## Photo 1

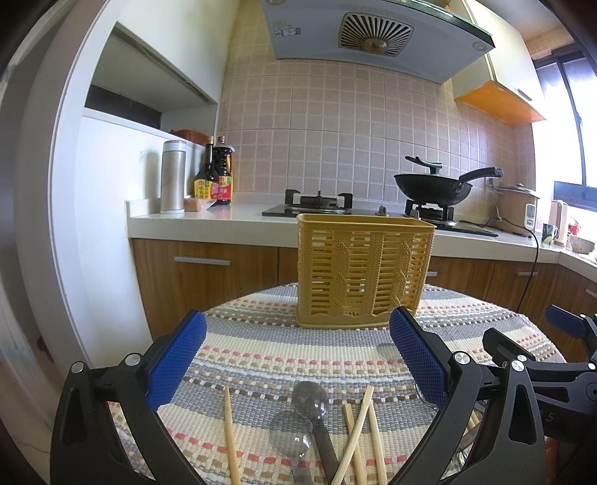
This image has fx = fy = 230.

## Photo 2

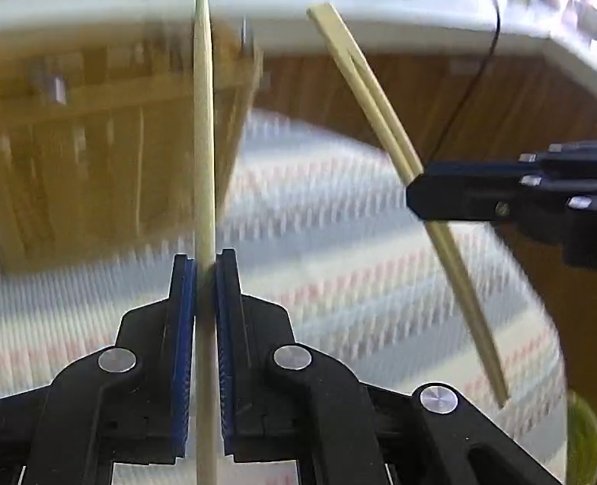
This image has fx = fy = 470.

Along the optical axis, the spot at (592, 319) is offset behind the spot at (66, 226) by 0.57m.
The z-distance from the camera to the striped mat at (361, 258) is 0.40m.
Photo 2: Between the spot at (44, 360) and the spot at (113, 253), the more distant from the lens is the spot at (113, 253).
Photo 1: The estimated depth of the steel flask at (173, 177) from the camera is 0.52m.
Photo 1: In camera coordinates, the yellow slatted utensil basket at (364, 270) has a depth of 0.27m.
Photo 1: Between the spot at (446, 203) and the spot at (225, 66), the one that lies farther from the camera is the spot at (225, 66).
